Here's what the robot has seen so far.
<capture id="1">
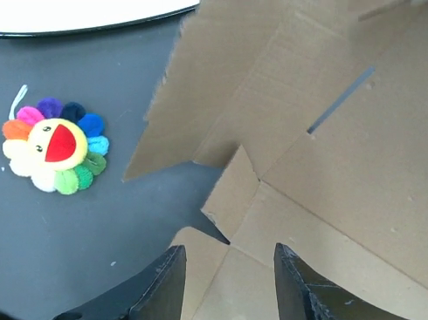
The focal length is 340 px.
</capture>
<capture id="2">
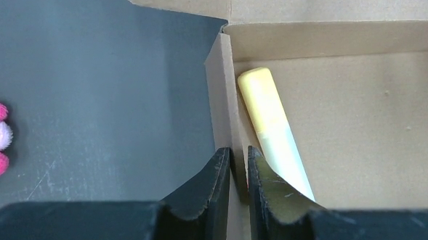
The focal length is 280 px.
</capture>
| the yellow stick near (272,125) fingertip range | 5.0 cm |
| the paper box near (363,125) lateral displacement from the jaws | right by 9.9 cm |
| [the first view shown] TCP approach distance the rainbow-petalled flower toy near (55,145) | 11.0 cm |
